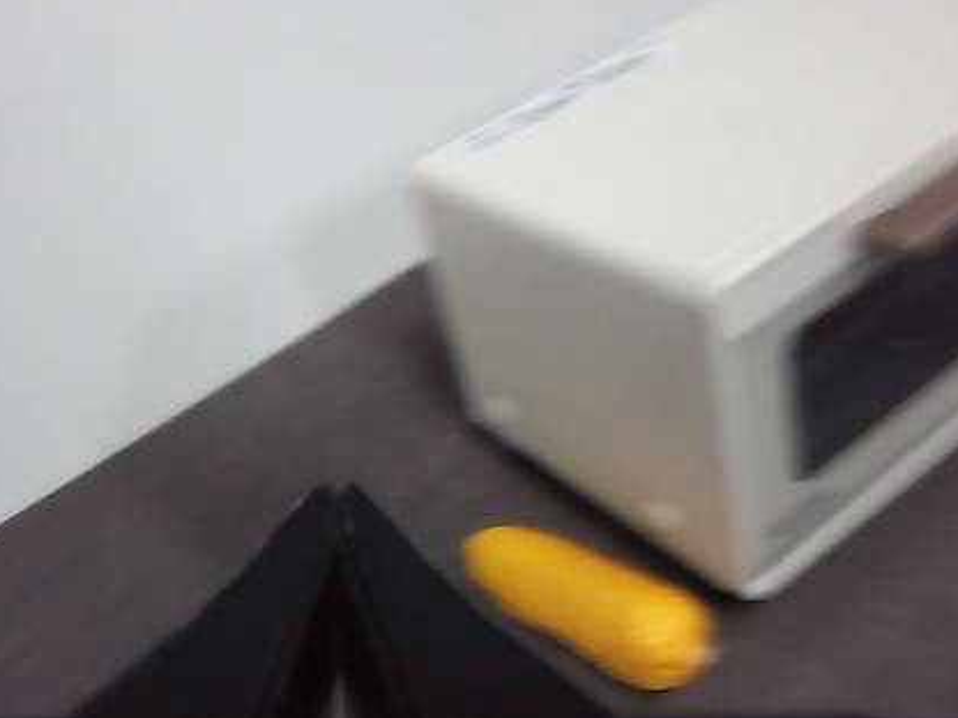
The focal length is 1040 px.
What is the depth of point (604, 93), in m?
0.570
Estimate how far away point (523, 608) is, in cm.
51.8
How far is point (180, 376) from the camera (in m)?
0.764
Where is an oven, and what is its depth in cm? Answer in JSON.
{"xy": [733, 265], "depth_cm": 42.3}
